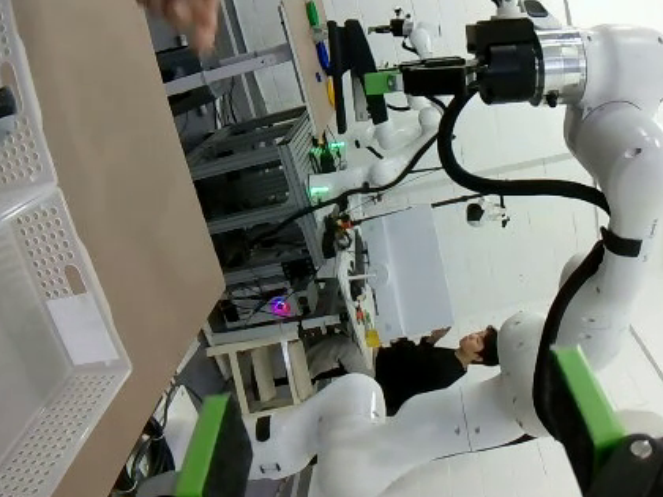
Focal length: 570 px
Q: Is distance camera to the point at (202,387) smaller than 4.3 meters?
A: yes
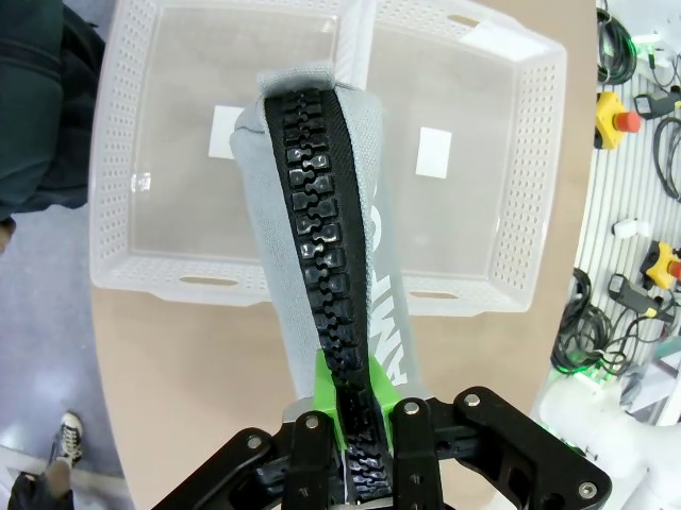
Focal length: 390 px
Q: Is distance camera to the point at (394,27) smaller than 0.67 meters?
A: yes
